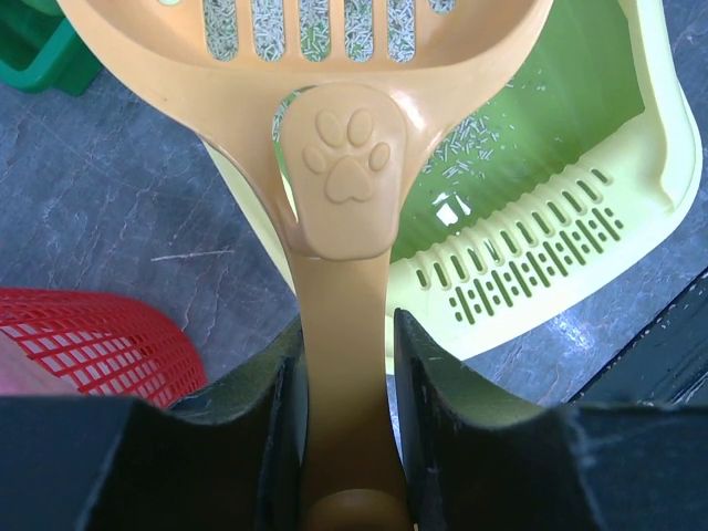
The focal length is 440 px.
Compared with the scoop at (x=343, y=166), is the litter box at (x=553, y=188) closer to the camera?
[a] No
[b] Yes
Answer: a
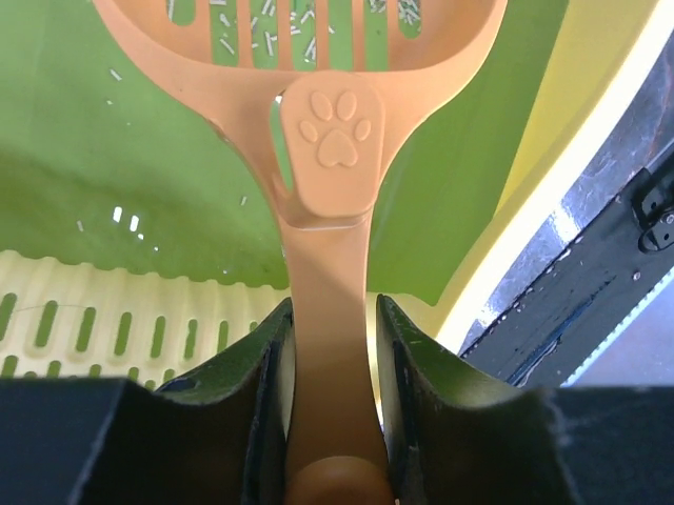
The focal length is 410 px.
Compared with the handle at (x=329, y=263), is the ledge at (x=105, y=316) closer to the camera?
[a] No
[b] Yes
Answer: a
